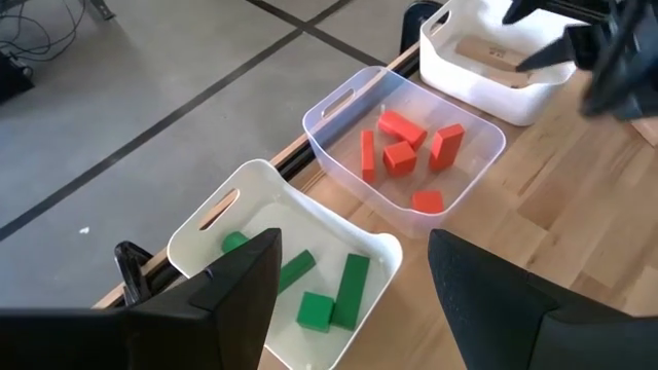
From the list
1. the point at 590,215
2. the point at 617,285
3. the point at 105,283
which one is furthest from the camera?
the point at 105,283

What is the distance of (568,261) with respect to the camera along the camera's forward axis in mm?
352

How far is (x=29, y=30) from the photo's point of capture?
2.45 meters

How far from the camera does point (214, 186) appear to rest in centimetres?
155.4

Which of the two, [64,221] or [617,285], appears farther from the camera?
[64,221]

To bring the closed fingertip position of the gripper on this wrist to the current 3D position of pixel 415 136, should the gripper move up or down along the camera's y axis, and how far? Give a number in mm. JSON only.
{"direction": "up", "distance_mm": 85}

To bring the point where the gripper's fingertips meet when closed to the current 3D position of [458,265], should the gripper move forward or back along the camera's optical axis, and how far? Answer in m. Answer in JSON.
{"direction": "back", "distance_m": 0.022}

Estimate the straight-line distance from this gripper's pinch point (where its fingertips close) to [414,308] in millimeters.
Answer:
268

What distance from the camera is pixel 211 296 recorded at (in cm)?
6.2

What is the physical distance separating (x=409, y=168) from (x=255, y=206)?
19.7cm

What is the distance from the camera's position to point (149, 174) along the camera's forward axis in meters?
1.63

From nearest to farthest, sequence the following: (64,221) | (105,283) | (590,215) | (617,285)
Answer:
(617,285) < (590,215) < (105,283) < (64,221)

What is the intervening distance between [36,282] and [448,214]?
1.74 m

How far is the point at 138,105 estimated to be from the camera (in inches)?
75.66

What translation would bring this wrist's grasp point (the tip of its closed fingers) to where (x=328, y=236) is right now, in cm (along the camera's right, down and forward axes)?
(-1.4, 3.8, 28.1)

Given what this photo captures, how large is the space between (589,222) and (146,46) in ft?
8.63

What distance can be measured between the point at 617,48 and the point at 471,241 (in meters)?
0.23

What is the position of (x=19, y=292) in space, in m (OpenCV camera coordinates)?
(-1.289, 0.432, 1.361)

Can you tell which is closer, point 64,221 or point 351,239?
point 351,239

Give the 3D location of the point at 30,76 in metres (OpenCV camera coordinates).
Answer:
(-1.981, -0.732, 2.168)

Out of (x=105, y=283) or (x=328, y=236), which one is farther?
(x=105, y=283)

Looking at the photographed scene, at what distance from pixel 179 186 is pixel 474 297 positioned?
1.67 metres

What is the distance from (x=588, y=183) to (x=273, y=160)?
39.3cm

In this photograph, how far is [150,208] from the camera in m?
1.52

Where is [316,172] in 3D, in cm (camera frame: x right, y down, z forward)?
(-2.1, -2.1, 44.8)

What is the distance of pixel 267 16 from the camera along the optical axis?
90.02 inches

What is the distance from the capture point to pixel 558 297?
0.07 meters
